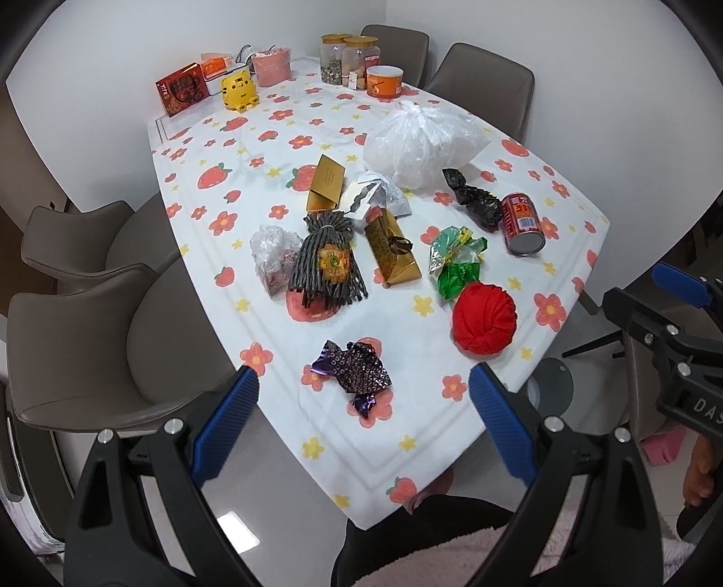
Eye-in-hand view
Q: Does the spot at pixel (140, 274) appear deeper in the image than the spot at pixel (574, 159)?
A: No.
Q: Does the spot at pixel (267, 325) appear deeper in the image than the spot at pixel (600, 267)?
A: No.
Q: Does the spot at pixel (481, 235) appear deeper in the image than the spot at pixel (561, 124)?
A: No.
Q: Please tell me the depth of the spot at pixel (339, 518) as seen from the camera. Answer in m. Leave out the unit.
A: 0.799
